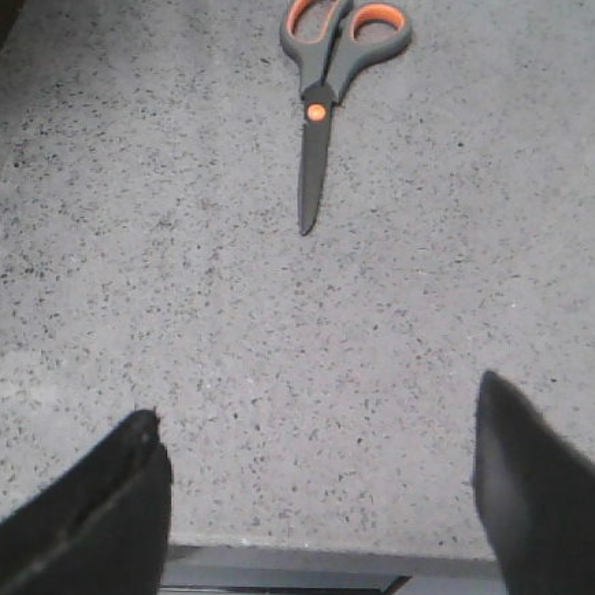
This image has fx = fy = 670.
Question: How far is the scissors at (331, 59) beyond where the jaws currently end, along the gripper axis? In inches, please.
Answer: 12.5 in

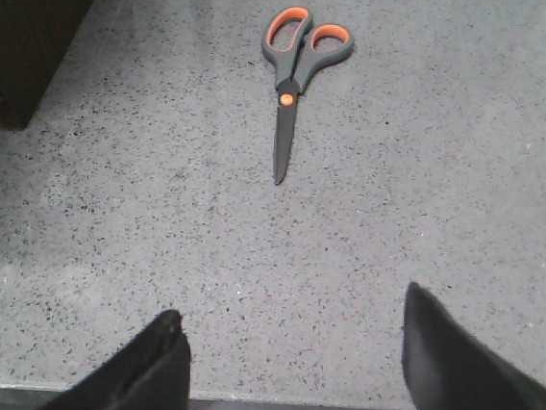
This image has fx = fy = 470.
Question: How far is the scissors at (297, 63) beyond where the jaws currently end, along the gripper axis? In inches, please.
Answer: 12.7 in

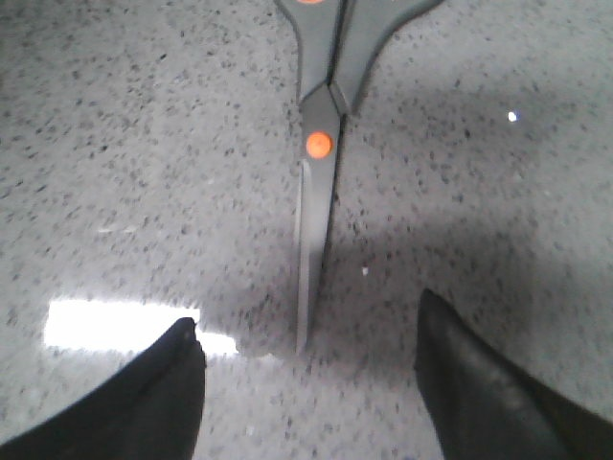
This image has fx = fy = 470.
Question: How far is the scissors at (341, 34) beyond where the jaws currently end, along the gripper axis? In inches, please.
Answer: 4.2 in

